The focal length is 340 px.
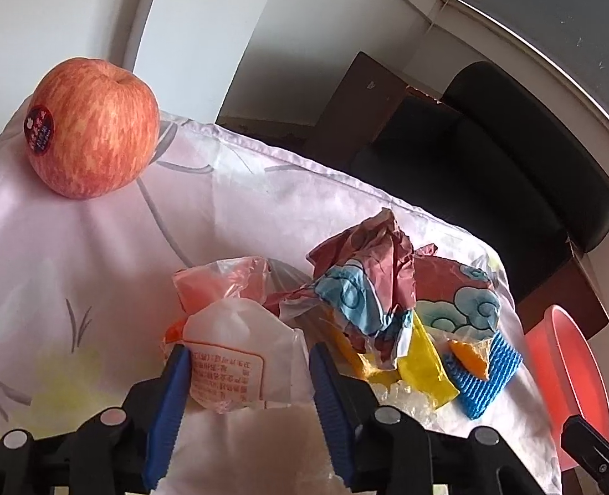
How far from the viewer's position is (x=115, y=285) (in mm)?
147

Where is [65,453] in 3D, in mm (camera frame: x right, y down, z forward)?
(-56, 50, 56)

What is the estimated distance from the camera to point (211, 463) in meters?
0.12

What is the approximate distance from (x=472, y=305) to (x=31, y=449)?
0.819 ft

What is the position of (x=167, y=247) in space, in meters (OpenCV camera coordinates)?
(-0.076, 0.000, 0.179)

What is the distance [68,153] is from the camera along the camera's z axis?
13.3 centimetres

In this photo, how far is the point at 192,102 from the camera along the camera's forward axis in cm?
80.8

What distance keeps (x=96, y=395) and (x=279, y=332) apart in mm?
80

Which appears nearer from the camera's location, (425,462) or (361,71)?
(425,462)

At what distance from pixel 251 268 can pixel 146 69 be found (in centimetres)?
74.5

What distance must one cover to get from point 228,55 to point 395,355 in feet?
2.75

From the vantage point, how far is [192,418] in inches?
4.97

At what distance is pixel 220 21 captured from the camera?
659 millimetres

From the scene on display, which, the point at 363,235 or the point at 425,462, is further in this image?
the point at 363,235

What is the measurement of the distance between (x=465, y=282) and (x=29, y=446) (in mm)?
254

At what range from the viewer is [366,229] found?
19.0cm

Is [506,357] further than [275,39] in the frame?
No

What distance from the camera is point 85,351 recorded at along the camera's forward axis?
11.8cm

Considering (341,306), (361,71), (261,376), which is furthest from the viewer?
(361,71)

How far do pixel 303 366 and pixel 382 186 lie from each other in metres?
0.77

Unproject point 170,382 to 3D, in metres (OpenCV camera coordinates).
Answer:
(-0.038, 0.040, 0.088)

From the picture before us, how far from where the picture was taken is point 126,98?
0.484 feet

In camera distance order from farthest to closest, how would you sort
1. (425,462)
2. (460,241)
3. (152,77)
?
(152,77) → (460,241) → (425,462)
